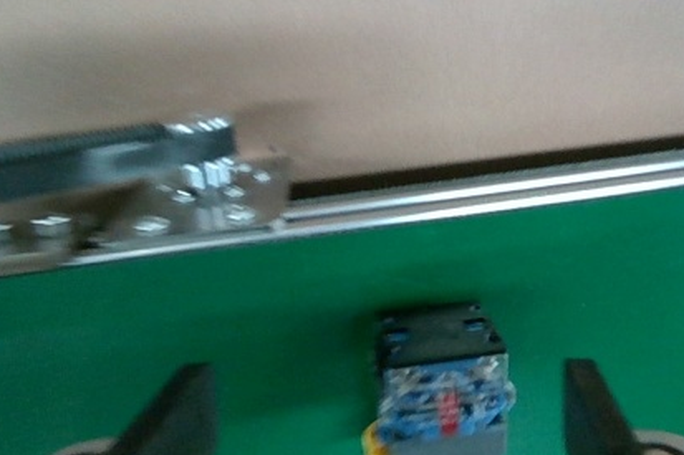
To point the jaws dead-on at the spot at (378, 454), how much should they move horizontally and vertically in the gripper frame (meters)?
Left by 0.005 m and down by 0.029 m.
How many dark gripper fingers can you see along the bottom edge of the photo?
Two.
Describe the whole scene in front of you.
A boxy part with a black end and a blue section marked with red sits on a bright green surface, between two dark gripper fingers at the bottom edge. Above it, a shiny metal rail runs across the view, with a metal bracket and fasteners on the left. Beyond the rail is a plain beige or tan surface, and the picture is somewhat blurry.
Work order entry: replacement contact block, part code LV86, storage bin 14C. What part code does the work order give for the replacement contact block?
The part code is LV86.
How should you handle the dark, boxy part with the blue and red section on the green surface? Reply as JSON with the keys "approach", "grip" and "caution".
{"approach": "centre the gripper over the part with one finger on each side", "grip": "close gently on its opposite sides", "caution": "avoid pressing hard on the small fittings on its blue section"}
